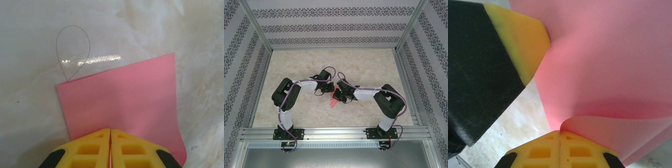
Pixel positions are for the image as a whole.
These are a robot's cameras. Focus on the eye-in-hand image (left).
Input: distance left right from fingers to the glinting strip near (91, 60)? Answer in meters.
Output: left: 0.011 m
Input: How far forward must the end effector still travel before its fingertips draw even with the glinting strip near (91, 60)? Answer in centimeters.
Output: 0.7 cm
